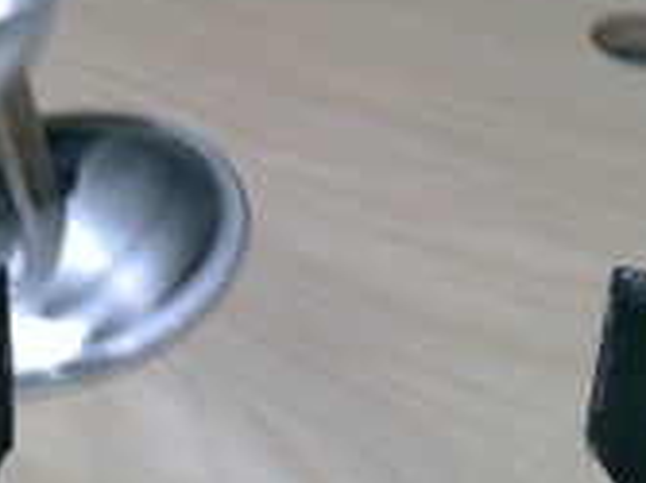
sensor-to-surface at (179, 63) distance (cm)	37.7
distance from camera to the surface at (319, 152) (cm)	32.9
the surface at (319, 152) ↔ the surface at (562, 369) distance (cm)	12.7
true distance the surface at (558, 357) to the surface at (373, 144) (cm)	11.6
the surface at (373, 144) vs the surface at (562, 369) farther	surface at (373, 144)
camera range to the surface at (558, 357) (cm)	25.4
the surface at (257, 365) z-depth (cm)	25.2
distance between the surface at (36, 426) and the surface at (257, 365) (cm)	6.7
